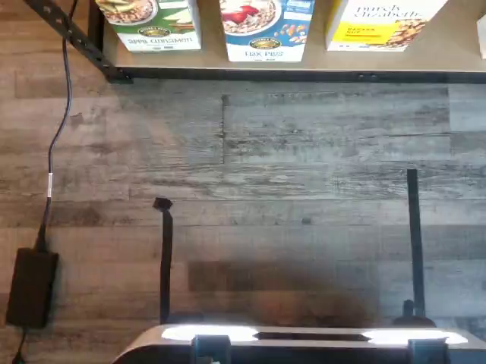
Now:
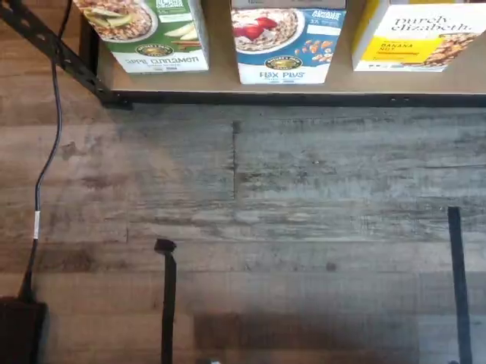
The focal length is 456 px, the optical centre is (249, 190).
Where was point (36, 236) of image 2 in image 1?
[49, 195]
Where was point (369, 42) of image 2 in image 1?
[337, 27]
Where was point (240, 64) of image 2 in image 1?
[228, 45]
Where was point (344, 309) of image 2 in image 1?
[317, 257]
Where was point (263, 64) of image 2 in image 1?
[248, 44]
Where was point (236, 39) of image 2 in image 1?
[224, 23]
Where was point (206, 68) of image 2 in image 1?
[199, 47]
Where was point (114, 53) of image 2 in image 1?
[119, 34]
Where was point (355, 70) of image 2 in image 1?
[328, 50]
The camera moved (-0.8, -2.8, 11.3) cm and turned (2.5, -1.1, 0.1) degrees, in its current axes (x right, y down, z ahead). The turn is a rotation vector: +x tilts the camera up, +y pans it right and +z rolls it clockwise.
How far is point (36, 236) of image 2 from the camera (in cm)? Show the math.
In image 1: (49, 195)
Lens distortion: small
Corrected for the turn = (49, 195) rotated by (-2.5, 1.1, -0.1) degrees = (59, 215)
Disparity in x = 59 - 36 = 23 px
Pixels from centre = 59 - 249 = -190 px
Depth = (focal length * move right - pixels from centre * move ahead) / disparity = (456 * (-0.8) - (-190) * 11.3) / 23 = (-364.8 - (-2147)) / 23 = 1782.2 / 23 = 77.5 cm
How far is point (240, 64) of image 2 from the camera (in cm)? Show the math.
In image 1: (228, 45)
Lens distortion: small
Corrected for the turn = (228, 45) rotated by (-2.5, 1.1, -0.1) degrees = (237, 67)
Disparity in x = 237 - 240 = -3 px, too small to triangulate
Estimated depth ~ 61.6 cm
